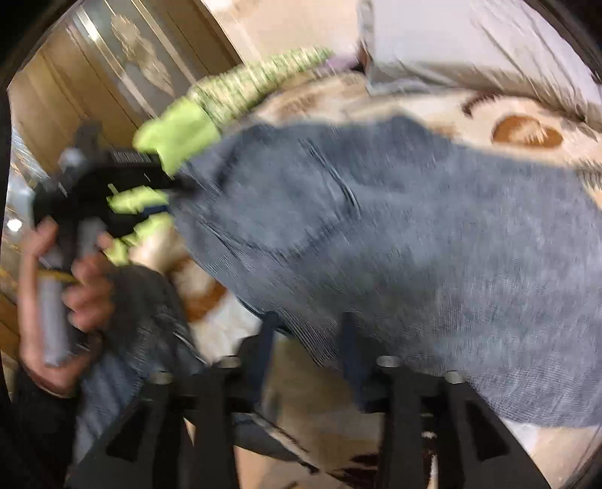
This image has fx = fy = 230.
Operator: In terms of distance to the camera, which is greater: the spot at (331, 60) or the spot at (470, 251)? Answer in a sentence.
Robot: The spot at (331, 60) is further away.
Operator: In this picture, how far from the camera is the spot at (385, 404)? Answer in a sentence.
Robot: The camera is 0.062 m from the spot at (385, 404).
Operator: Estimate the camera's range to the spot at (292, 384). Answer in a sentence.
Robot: Its depth is about 0.142 m.
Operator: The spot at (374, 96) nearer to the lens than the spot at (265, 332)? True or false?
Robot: false
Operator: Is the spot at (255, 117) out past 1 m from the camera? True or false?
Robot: false
